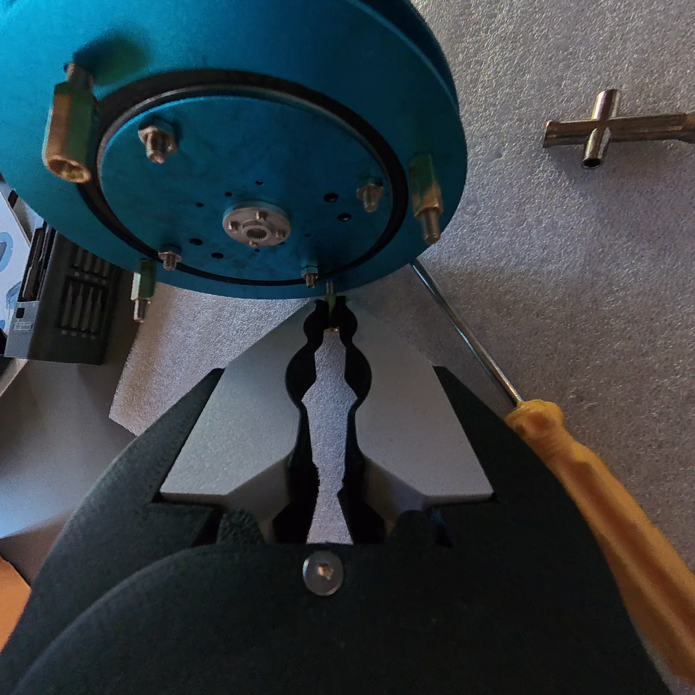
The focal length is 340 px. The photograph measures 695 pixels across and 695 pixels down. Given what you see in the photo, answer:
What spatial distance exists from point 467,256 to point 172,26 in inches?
4.38

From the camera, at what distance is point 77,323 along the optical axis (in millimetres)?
202

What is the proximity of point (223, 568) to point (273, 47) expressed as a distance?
86 mm

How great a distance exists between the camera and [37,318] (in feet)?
0.612

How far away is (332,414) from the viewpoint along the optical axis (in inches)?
5.77

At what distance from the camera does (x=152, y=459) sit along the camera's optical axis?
2.79 inches

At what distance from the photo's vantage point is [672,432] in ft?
0.337

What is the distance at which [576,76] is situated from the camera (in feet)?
0.414

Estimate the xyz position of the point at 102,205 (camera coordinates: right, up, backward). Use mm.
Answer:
(-68, 40, -90)

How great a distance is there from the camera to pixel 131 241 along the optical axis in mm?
105

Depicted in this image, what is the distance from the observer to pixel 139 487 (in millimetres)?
66

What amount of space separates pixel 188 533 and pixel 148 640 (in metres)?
0.016

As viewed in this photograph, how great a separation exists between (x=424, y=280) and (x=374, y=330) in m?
0.036

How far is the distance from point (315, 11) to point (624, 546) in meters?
0.134

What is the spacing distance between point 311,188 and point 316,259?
0.032 m

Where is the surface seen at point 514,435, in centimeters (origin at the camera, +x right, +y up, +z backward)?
(3.7, -1.9, -7.8)

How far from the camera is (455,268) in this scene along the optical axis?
13.4 cm

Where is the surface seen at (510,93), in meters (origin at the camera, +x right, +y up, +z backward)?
(0.065, 0.102, -0.135)
